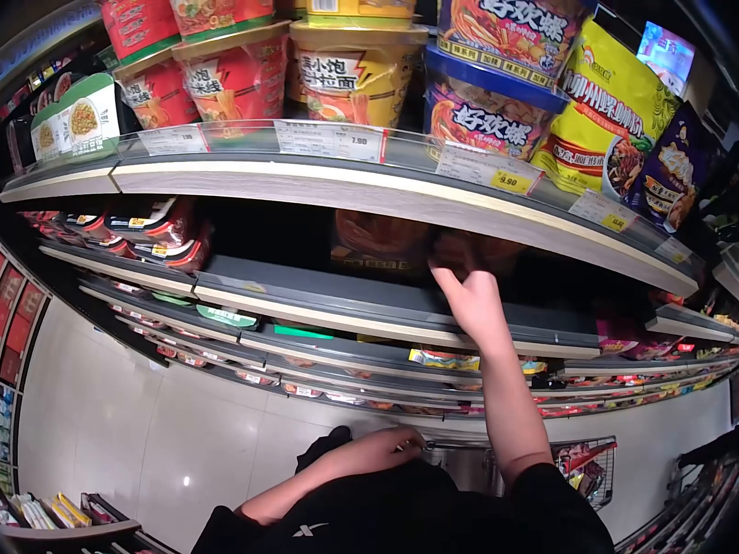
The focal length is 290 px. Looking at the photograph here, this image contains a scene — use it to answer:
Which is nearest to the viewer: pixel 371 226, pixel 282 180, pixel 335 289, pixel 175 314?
pixel 282 180

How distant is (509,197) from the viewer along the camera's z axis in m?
0.23

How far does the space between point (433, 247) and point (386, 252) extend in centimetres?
8.3

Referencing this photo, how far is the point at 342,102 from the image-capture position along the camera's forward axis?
7.80 inches

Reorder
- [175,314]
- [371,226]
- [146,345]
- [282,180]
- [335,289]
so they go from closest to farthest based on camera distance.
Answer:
[282,180] → [371,226] → [335,289] → [175,314] → [146,345]

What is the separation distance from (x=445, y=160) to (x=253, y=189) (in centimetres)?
17.4

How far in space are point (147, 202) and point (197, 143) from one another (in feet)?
0.79

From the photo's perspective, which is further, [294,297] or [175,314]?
[175,314]

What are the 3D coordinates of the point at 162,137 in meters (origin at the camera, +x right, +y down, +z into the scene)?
(-0.212, -0.147, 0.210)

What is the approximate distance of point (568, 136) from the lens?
21.2 centimetres

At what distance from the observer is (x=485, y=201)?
224 mm

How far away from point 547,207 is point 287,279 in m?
0.46

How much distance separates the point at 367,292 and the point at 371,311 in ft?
0.22

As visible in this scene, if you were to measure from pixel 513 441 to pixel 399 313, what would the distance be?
0.30 meters

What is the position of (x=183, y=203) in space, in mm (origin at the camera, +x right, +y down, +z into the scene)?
(-312, -125, 395)

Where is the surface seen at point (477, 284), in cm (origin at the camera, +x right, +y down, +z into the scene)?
(14.6, 1.0, 36.5)

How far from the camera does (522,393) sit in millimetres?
355

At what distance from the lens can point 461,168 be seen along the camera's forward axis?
0.23m

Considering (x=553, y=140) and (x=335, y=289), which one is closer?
(x=553, y=140)

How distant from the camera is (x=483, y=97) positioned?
0.560ft

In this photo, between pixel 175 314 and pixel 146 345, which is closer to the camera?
pixel 175 314

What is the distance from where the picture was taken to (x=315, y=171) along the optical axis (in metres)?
0.22

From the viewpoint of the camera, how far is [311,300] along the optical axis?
479mm
